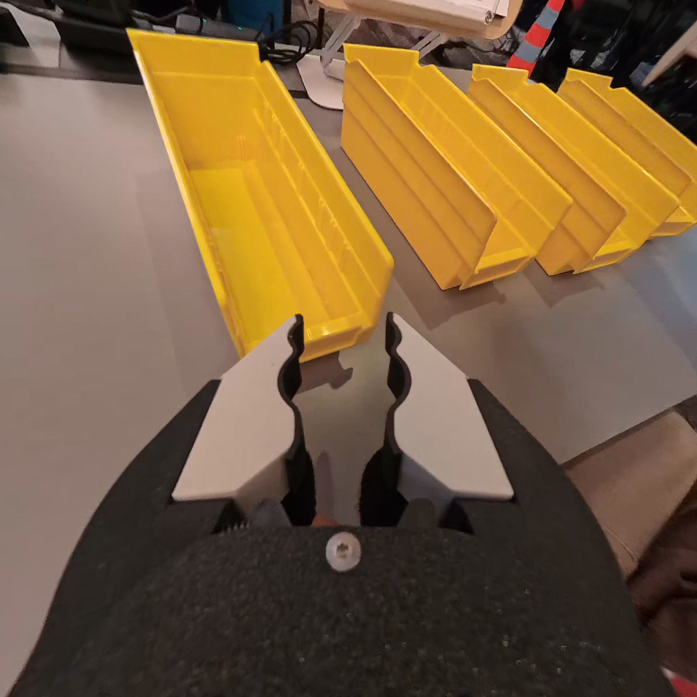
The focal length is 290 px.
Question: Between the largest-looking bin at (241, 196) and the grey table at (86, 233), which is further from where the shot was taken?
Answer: largest-looking bin

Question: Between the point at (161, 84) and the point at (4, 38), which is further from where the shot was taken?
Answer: point at (4, 38)

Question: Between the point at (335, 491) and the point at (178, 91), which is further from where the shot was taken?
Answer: point at (178, 91)

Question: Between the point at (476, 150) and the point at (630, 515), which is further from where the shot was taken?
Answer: point at (476, 150)

